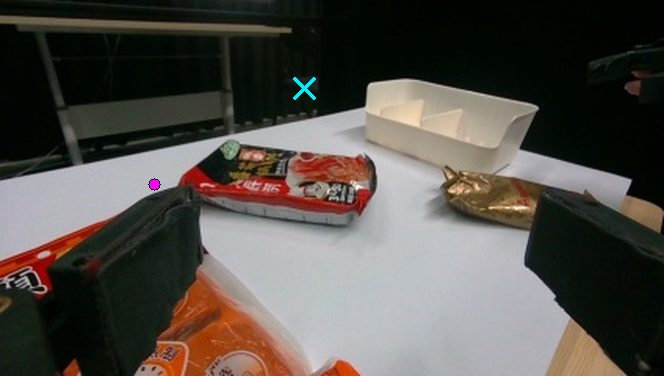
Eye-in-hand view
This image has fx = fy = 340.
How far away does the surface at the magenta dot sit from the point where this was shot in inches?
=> roughly 15.5in
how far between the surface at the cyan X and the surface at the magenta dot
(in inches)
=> roughly 61.5in
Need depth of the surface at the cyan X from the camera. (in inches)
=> roughly 73.2in
